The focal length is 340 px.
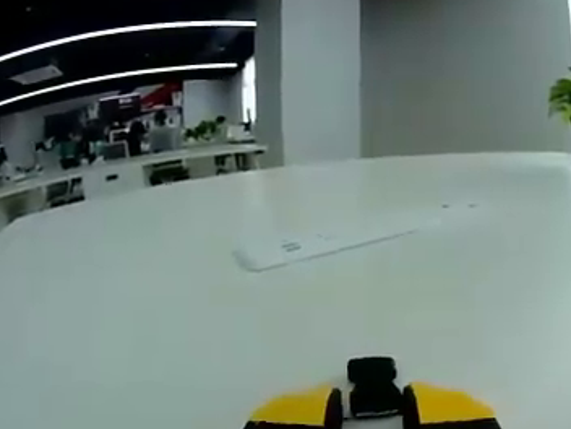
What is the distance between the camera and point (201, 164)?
3.178m

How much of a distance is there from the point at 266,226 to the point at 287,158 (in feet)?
8.392

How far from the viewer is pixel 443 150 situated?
2.637 meters

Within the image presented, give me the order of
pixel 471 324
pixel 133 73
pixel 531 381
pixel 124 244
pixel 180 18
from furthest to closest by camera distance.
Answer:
pixel 133 73, pixel 180 18, pixel 124 244, pixel 471 324, pixel 531 381

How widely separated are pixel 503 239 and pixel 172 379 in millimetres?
264

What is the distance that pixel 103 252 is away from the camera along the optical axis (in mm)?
292

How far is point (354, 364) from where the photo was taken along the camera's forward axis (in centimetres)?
12.0

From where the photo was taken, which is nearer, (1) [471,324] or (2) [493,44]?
(1) [471,324]

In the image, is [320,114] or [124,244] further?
[320,114]

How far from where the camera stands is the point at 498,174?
1.766ft

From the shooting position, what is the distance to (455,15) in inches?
87.09

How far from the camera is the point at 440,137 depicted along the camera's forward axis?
2643 millimetres

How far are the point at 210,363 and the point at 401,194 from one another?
0.340 metres

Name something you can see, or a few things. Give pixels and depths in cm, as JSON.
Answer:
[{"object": "white table", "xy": [120, 307], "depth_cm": 19.3}]

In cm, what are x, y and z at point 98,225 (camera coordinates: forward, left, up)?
(38.8, 24.1, -1.1)

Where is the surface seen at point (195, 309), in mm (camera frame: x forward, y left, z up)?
(189, 54, -54)

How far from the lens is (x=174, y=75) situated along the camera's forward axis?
16.165 ft

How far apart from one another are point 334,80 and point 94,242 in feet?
9.494
